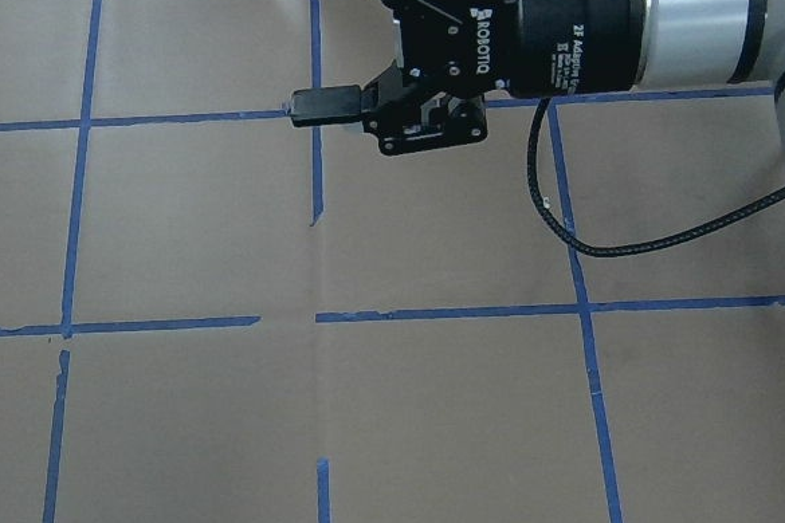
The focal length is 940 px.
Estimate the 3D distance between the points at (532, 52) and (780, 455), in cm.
54.3
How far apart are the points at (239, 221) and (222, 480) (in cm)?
26.4
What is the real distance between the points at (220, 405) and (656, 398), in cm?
39.0
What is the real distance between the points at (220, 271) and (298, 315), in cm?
9.0
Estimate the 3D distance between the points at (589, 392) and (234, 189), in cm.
39.7
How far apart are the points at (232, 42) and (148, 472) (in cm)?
49.2
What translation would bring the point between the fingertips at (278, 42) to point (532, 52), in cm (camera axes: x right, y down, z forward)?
11.6, 2.0, -4.8
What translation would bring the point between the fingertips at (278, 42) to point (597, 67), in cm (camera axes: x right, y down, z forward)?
14.7, 2.6, -4.5
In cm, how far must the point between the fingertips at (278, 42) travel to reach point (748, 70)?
22.1
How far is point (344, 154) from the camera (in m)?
0.956
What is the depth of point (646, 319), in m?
0.867
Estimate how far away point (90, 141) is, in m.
0.983
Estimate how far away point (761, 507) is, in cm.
79.6
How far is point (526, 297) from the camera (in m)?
0.878
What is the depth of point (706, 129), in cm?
94.6
